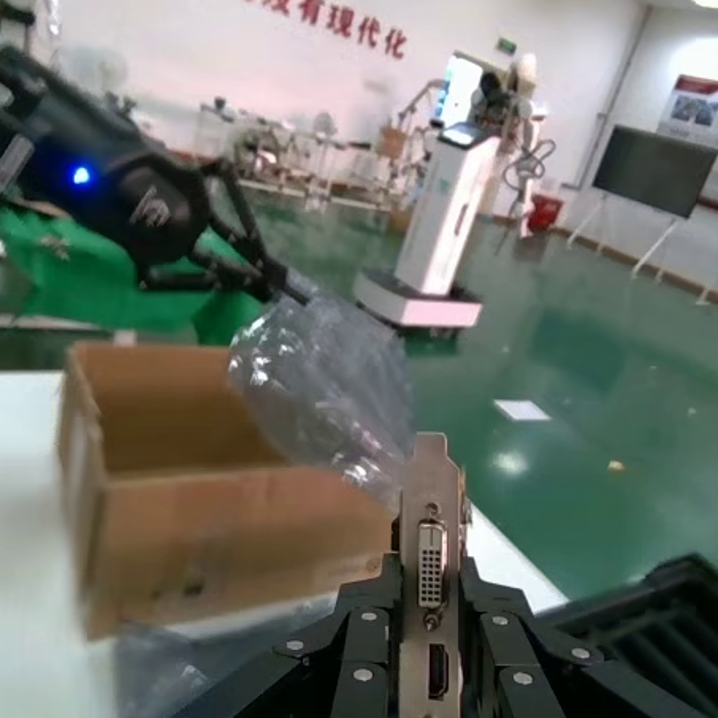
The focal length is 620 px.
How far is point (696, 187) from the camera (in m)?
7.009
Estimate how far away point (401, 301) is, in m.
3.350
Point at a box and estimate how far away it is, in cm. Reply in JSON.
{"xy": [192, 522], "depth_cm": 51.4}
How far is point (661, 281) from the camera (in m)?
7.708
